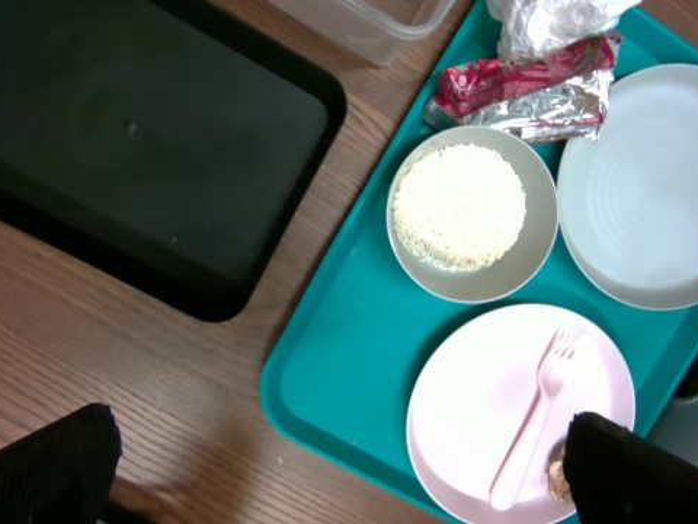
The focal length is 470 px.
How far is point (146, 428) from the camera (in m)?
0.366
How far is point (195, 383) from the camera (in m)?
0.365
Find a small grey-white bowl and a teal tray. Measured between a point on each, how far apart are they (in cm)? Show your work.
Small grey-white bowl: pixel (484, 284), depth ≈ 35.4 cm
Teal tray: pixel (368, 326), depth ≈ 37.0 cm
Difference across the image ≈ 9.3 cm
Depth difference = 37.0 - 35.4 = 1.6 cm
Distance = sqrt(difference across the image^2 + depth difference^2) = sqrt(9.3^2 + 1.6^2) = 9.4 cm
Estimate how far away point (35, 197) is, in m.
0.340
